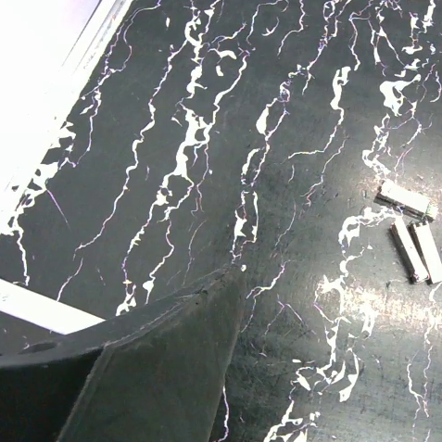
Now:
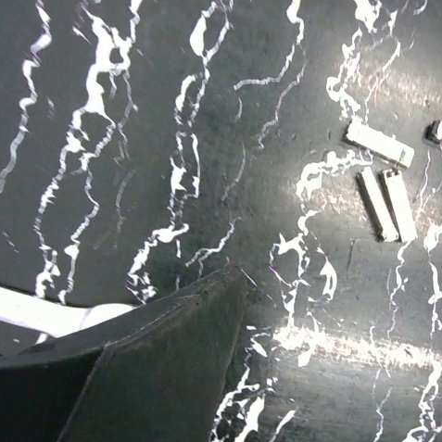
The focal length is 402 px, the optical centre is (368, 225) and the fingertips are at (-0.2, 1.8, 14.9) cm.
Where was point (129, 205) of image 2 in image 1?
[198, 248]
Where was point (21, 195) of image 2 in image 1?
[116, 238]
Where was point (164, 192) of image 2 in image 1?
[228, 238]
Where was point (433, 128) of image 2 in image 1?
out of view
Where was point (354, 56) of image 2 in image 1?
[384, 134]
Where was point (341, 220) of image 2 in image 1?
[377, 264]
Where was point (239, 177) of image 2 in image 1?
[290, 227]
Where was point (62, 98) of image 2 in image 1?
[157, 165]
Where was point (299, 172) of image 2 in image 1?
[341, 223]
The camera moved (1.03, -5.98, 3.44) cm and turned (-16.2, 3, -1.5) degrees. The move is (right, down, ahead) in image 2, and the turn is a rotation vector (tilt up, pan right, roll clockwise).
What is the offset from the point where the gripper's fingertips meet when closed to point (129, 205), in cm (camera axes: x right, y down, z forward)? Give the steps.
Same point in image 1: (198, 248)
Lens distortion: small
Corrected for the turn = (198, 248) rotated by (16.2, -3, 1.5) degrees = (169, 127)
Parallax in y = 127 - 205 = -78 px
Pixels from centre = 127 - 225 = -98 px
Depth = (focal length * move down - pixels from centre * move ahead) / parallax = (402 * (-5.98) - (-98) * 3.44) / (-78) = (-2403.96 - (-337.12)) / (-78) = -2066.84 / (-78) = 26.5 cm
Right of the camera ~ -16.0 cm
Down from the camera ~ -1.3 cm
Offset = (right, down, depth) - fingertips = (-16.0, -1.3, 26.5) - (-0.2, 1.8, 14.9) = (-15.8, -3.1, 11.6) cm
If I closed now, would that point be between the fingertips? no
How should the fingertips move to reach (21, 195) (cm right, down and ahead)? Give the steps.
Same point in image 1: (116, 238)
Lens distortion: small
Corrected for the turn = (116, 238) rotated by (16.2, -3, 1.5) degrees = (77, 113)
Parallax in y = 113 - 195 = -82 px
Pixels from centre = 113 - 225 = -112 px
Depth = (focal length * move down - pixels from centre * move ahead) / parallax = (402 * (-5.98) - (-112) * 3.44) / (-82) = (-2403.96 - (-385.28)) / (-82) = -2018.68 / (-82) = 24.6 cm
Right of the camera ~ -21.6 cm
Down from the camera ~ -1.9 cm
Offset = (right, down, depth) - fingertips = (-21.6, -1.9, 24.6) - (-0.2, 1.8, 14.9) = (-21.4, -3.7, 9.7) cm
If I closed now, would that point be between the fingertips? no
